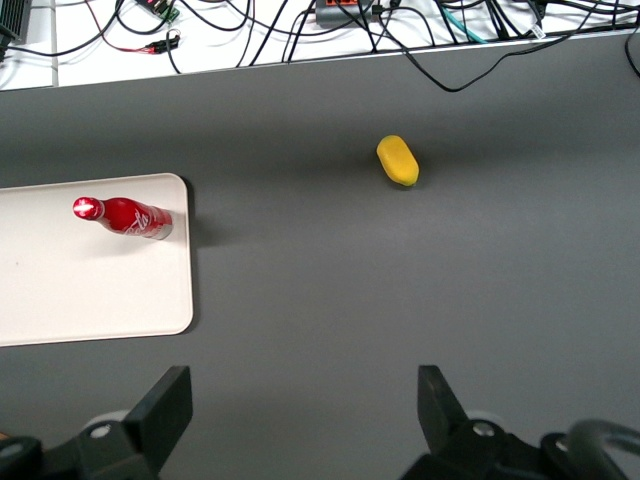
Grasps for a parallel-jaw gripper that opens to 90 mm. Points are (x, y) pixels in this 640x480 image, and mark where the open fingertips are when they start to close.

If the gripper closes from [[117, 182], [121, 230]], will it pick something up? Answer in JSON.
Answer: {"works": false, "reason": "misses"}

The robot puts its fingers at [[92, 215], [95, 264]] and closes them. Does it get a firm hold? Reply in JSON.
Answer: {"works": false, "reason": "finger_hits_object"}

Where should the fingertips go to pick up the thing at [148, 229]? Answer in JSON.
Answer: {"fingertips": [[101, 231], [111, 194]]}

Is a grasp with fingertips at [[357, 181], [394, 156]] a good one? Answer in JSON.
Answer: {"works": false, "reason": "finger_hits_object"}

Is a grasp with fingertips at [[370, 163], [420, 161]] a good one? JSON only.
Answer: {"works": true}

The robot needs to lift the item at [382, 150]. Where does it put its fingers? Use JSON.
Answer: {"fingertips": [[372, 151], [421, 176]]}

